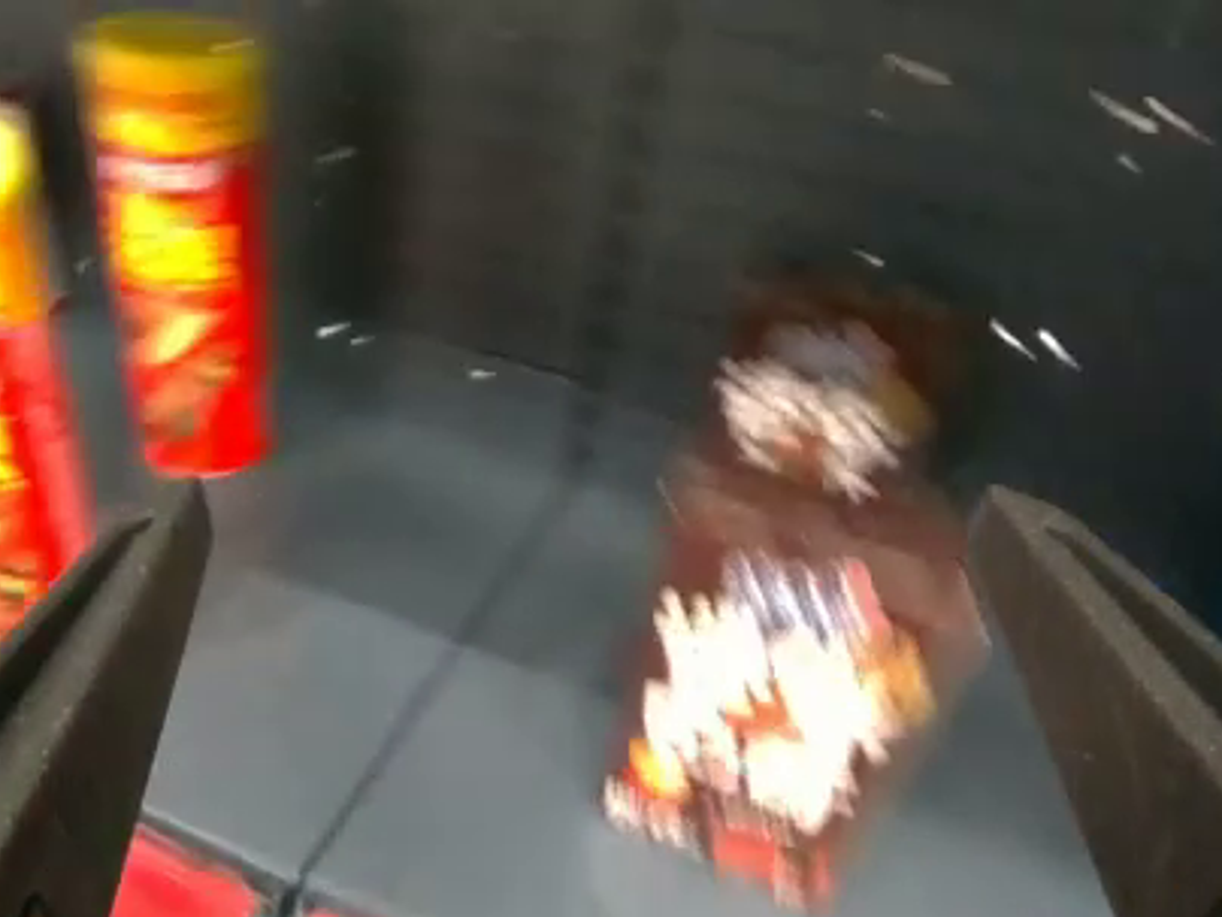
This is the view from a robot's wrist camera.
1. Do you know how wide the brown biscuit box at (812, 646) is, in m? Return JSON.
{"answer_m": 0.090}
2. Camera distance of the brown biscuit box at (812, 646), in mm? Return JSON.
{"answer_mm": 295}
